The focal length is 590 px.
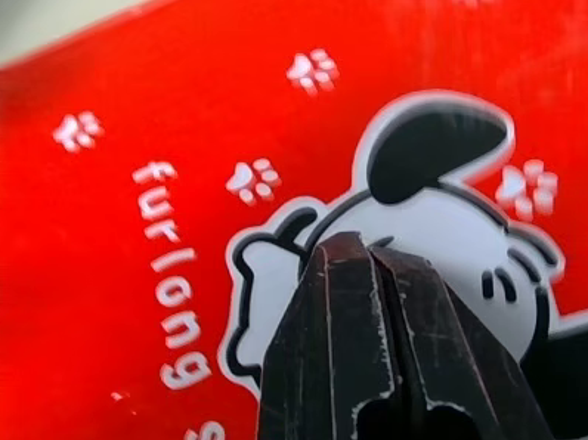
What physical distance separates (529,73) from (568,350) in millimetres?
63

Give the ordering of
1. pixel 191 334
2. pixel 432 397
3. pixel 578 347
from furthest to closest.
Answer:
pixel 191 334, pixel 578 347, pixel 432 397

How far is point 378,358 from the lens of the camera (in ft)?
0.213

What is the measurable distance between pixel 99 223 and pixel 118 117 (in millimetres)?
32

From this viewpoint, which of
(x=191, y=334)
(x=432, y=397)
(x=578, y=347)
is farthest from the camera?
(x=191, y=334)

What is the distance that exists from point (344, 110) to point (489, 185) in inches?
1.53

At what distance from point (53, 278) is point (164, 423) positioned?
47 millimetres

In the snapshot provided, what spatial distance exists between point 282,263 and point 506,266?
45mm

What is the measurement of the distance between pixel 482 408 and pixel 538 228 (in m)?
0.060

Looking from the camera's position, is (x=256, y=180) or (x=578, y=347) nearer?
(x=578, y=347)

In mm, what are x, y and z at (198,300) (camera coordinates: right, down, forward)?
(-20, 17, 125)

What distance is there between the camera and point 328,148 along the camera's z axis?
0.440 feet

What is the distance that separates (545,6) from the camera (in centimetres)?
13.6

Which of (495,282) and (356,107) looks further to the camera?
(356,107)

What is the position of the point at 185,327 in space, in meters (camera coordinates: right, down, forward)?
(-0.022, 0.022, 0.123)

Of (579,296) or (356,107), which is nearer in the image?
(579,296)

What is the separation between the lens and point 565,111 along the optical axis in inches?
4.78

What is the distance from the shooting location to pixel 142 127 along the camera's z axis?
154mm

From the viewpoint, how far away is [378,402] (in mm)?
61

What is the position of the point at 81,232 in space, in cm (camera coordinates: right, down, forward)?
(-5.0, 0.3, 14.2)

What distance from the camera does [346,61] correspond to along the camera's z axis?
14.3 cm

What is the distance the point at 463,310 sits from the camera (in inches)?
2.91

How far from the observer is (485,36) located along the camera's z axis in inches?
5.35
